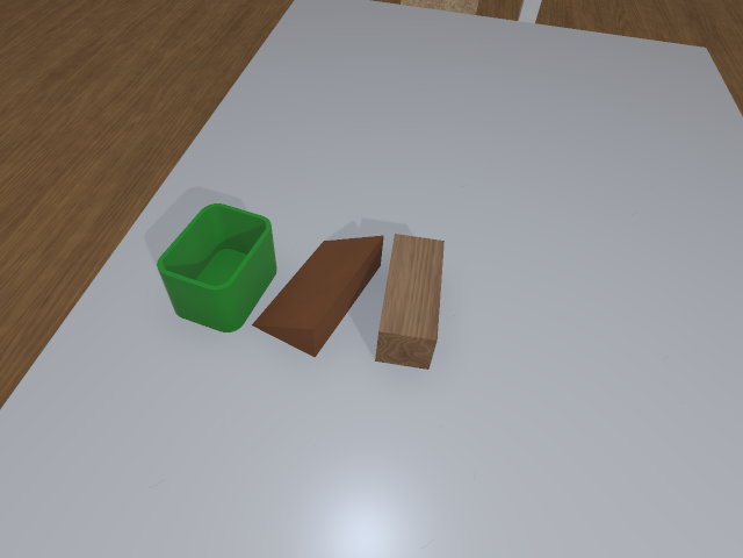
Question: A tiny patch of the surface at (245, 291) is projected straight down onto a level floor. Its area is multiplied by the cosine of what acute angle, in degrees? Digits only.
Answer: 90

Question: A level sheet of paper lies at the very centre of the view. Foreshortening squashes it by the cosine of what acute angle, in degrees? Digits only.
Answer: 40

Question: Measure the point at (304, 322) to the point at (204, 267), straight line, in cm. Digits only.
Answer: 14

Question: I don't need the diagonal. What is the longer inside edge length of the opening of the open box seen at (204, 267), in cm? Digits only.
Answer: 9

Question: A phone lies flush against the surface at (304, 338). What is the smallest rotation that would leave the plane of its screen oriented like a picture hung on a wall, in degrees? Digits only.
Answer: 0

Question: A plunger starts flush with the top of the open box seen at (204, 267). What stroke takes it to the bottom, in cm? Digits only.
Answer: 6

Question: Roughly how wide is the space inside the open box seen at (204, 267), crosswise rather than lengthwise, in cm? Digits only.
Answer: 6

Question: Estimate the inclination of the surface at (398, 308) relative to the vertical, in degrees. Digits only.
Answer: 90

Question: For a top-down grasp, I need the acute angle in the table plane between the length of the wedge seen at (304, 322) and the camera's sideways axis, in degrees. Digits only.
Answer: 62

